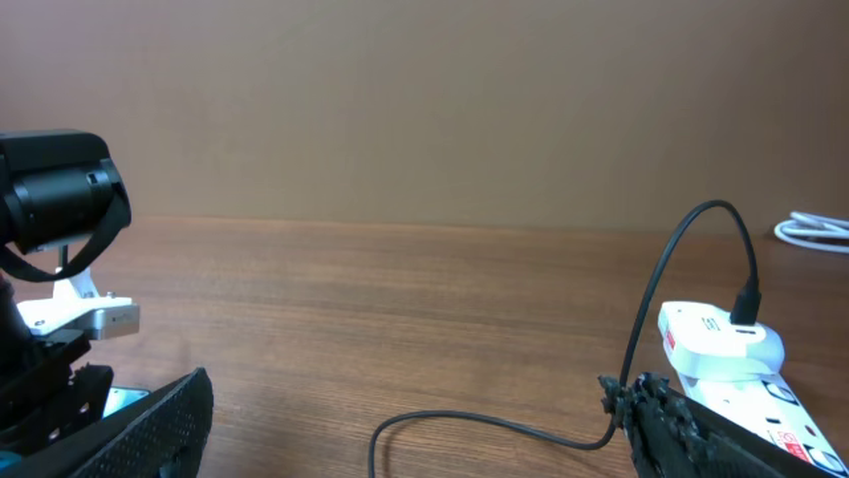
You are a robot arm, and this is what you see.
- What is the depth gap between the gripper fingertips and the socket @ [723, 348], along the approach direction only, in cm?
- 16.6 cm.
- Tell me which way, left or right, the TCP should go for the socket @ [723, 348].
- Right.
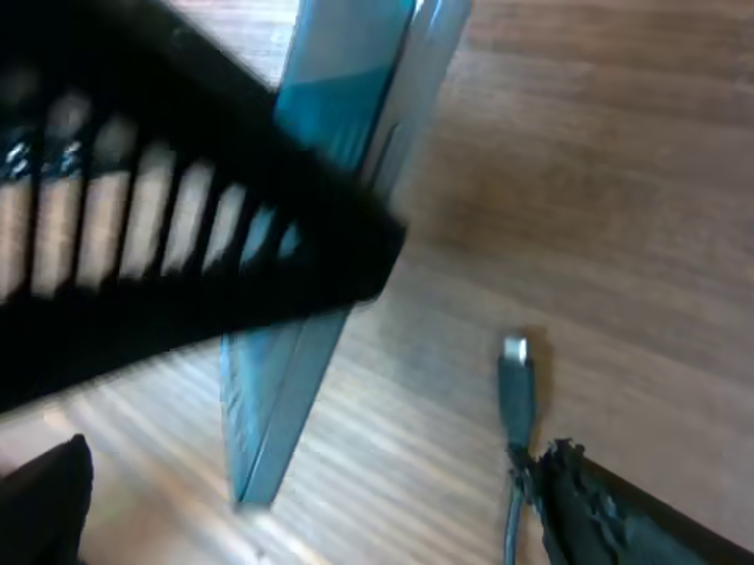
- What is the depth gap between the gripper fingertips and the phone @ [313, 336], along the approach direction only, in cm?
- 1.1 cm.
